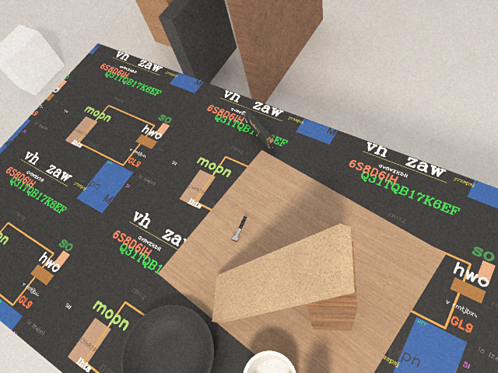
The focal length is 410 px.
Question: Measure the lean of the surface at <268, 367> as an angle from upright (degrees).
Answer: 90

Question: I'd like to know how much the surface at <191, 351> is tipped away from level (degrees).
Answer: 0

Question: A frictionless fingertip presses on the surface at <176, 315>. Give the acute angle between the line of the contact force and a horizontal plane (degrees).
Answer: 43

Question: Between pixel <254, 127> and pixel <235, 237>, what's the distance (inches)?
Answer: 7.4

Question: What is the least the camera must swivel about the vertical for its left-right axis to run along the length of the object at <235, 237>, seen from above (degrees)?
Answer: 66

